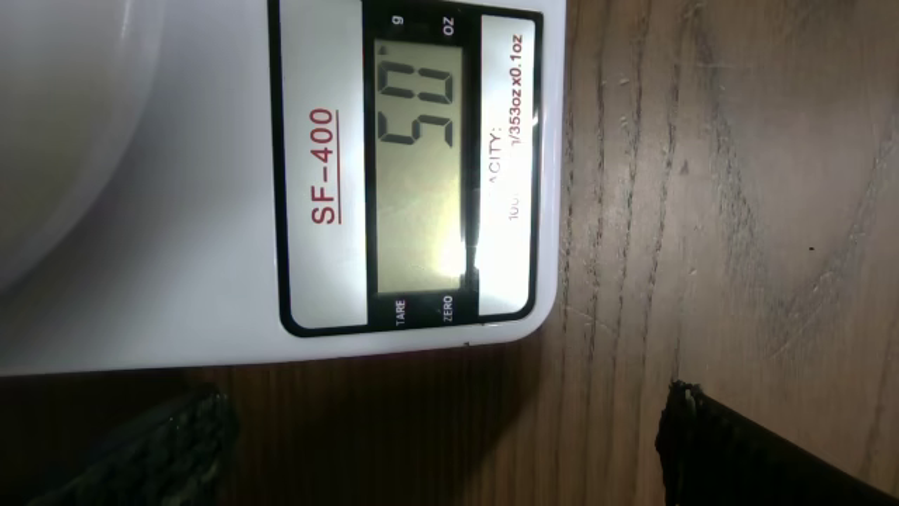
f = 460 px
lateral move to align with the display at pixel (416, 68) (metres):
left by 0.006
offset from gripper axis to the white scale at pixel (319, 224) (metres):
left by 0.026, up by 0.037
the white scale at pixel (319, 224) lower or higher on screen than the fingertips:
higher
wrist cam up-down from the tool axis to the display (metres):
up by 0.065
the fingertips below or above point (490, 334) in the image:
below
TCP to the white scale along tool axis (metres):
0.014
